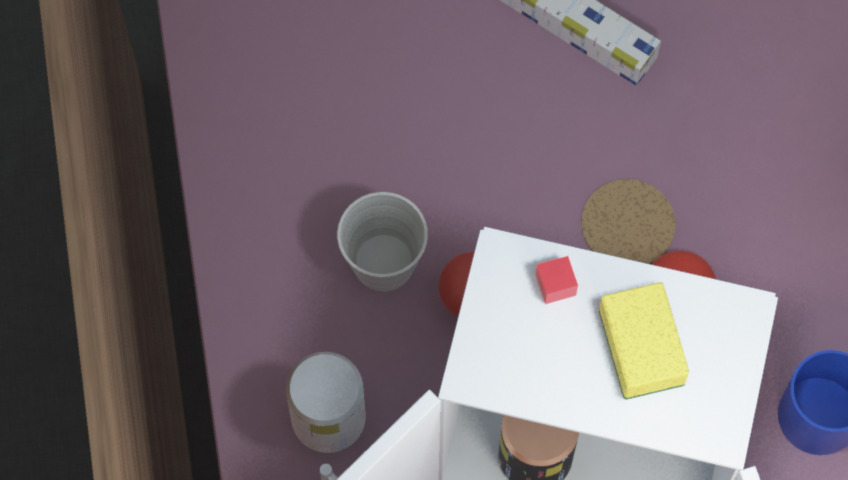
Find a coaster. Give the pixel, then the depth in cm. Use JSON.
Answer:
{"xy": [628, 221], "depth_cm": 244.5}

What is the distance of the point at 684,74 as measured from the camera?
2.505m

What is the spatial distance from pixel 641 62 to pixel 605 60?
0.048 meters

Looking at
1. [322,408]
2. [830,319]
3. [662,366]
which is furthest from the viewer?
[830,319]

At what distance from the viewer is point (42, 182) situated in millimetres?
3330

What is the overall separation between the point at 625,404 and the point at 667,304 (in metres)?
0.095

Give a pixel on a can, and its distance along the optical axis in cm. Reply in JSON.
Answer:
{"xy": [535, 450], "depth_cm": 224.7}

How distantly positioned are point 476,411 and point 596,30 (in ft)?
1.384

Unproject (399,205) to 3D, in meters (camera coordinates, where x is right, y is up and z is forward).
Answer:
(-0.025, 0.035, 2.379)

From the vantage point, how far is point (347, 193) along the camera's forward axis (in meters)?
2.459

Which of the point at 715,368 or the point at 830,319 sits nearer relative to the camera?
the point at 715,368

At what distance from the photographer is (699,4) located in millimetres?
2533

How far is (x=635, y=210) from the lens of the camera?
8.034 ft

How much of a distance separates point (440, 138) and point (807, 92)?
39.0 cm

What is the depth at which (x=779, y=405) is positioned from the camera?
7.782 ft

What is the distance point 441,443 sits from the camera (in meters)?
2.207

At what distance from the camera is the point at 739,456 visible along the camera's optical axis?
6.721 feet

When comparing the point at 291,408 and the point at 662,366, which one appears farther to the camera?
the point at 291,408

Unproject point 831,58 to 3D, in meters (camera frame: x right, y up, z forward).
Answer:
(0.431, 0.192, 2.511)
